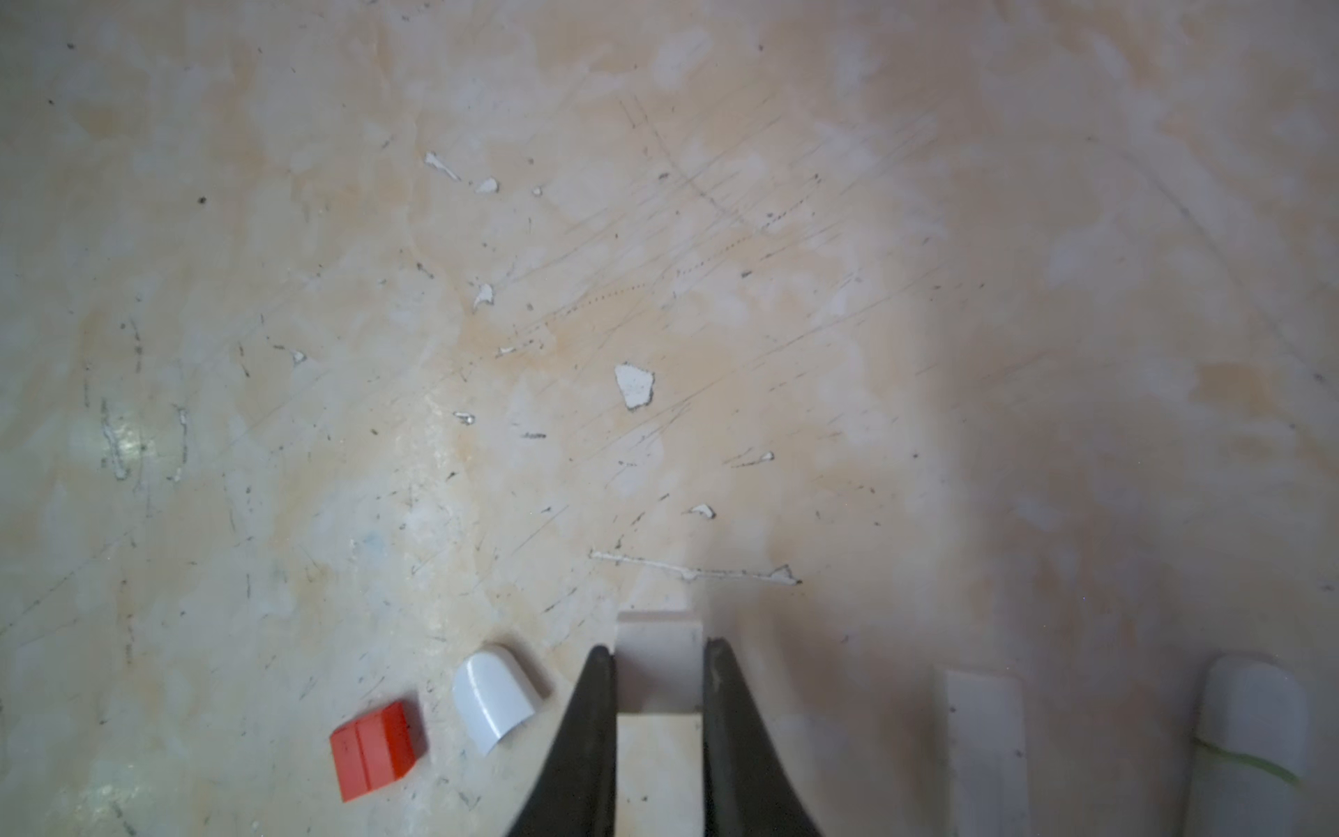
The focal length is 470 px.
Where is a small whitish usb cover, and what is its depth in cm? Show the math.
Position in the image: (657, 656)
Edges: (616, 662), (702, 662)
Size in pixels = 702 - 616 = 86 px
Physical size ≈ 1.7 cm
Depth = focal length * physical size / size in pixels = 470 * 1.7 / 86 = 9.3 cm
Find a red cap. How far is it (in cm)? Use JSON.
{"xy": [376, 747], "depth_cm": 12.2}
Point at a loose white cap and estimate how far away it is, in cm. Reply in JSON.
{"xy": [494, 696], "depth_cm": 12.2}
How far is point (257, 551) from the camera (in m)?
0.14
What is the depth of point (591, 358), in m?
0.14
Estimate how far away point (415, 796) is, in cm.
12.6
